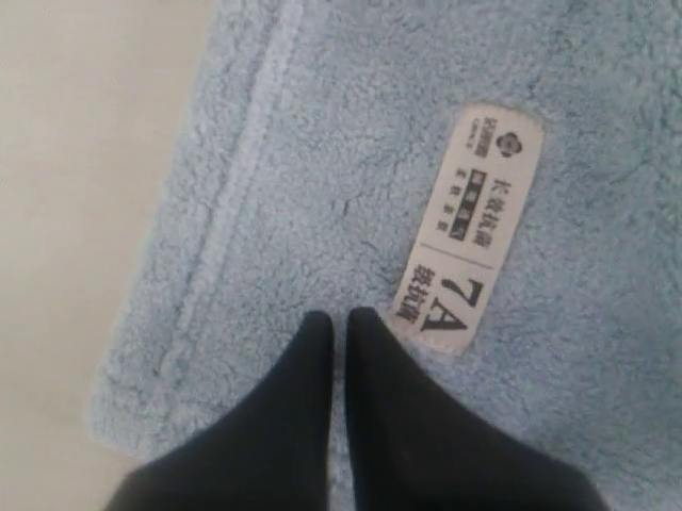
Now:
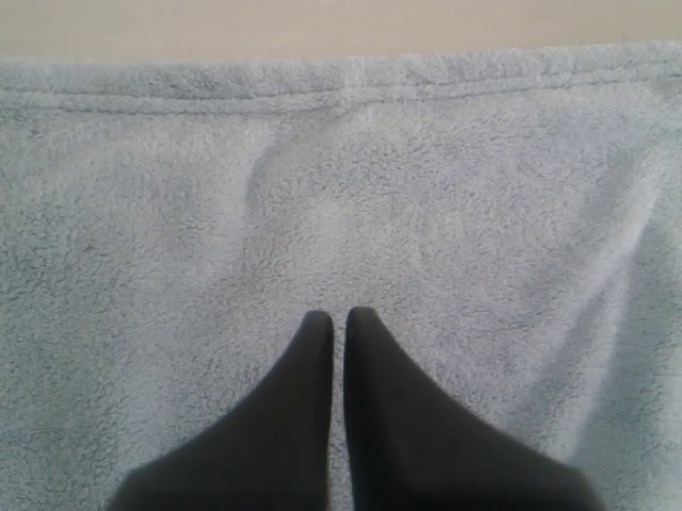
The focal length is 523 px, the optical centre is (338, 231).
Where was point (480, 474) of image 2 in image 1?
on the gripper
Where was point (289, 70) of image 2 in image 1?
out of view
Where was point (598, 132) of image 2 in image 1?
out of view
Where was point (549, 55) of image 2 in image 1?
out of view
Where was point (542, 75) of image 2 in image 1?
out of view
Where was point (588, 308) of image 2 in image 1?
out of view
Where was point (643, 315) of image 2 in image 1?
out of view
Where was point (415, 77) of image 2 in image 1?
out of view
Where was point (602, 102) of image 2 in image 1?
out of view
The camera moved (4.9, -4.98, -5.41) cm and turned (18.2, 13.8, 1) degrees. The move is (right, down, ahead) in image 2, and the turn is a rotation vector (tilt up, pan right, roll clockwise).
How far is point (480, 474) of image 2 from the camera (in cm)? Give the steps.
Same point in image 1: it moves with the camera, so can't triangulate
Estimated depth ≈ 5.5 cm
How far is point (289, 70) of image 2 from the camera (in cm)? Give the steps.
Same point in image 1: out of view, so can't triangulate
Estimated depth ≈ 23.4 cm
